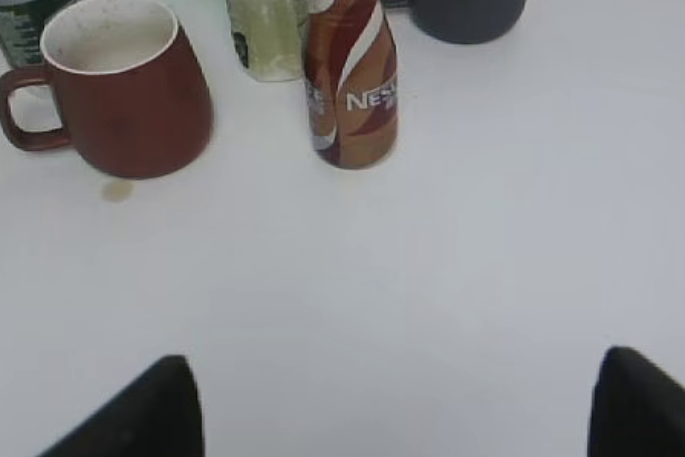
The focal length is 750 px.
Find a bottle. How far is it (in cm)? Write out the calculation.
Location: (352, 64)
Opposite edges: (308, 42), (393, 42)
Size in the image = 393 − 308 = 85 px
Real size ≈ 4.8 cm
Distance from the camera = focal length × real size / size in the image = 750 × 4.8 / 85 = 42.4 cm
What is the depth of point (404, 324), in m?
0.404
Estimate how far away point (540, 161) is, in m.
0.480
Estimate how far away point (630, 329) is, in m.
0.402
